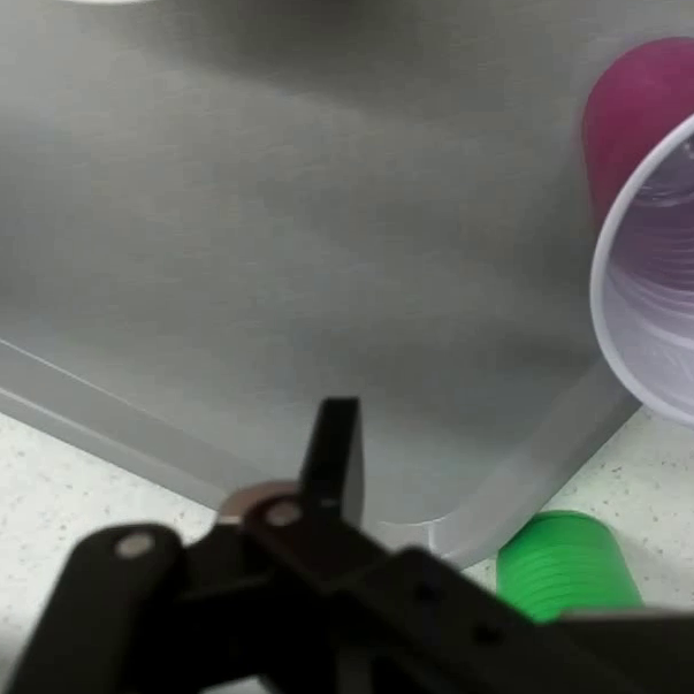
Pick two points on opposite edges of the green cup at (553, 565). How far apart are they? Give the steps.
True size ≈ 5.7 cm
Endpoints: (496, 574), (622, 555)
Size in pixels = √((622 - 496)² + (574 - 555)²) = 127 px
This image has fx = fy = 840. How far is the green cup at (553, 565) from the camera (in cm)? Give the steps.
Depth = focal length · true size / size in pixels = 840 · 5.7 / 127 = 37.7 cm
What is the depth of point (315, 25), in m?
0.27
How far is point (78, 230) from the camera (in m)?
0.31
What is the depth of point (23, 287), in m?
0.32
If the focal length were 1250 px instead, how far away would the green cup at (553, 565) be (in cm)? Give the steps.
Depth = focal length · true size / size in pixels = 1250 · 5.7 / 127 = 56.1 cm
